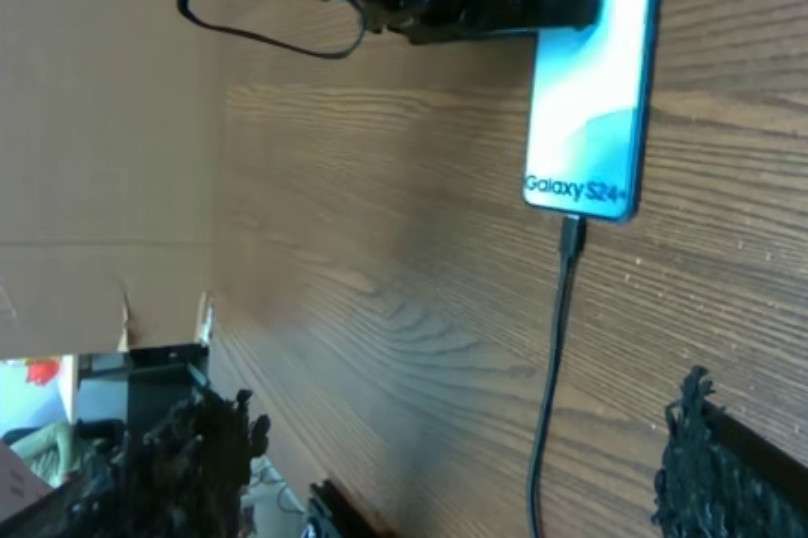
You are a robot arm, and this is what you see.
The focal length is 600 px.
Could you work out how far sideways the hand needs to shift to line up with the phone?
67 mm right.
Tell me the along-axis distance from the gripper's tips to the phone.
Around 250 mm.
